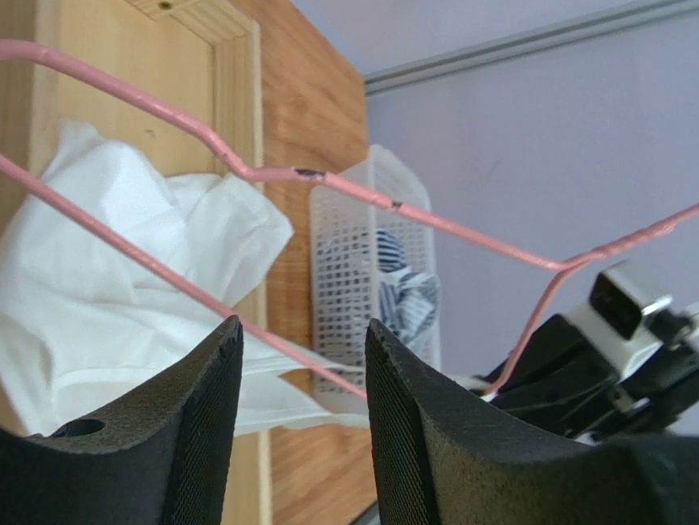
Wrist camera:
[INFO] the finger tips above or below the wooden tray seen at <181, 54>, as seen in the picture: below
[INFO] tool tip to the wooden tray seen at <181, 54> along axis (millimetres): 371
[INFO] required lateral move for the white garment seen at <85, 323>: left
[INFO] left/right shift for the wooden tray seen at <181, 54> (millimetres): left 116
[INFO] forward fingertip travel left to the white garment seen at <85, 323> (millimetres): 78
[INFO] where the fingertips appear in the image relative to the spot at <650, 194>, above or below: below
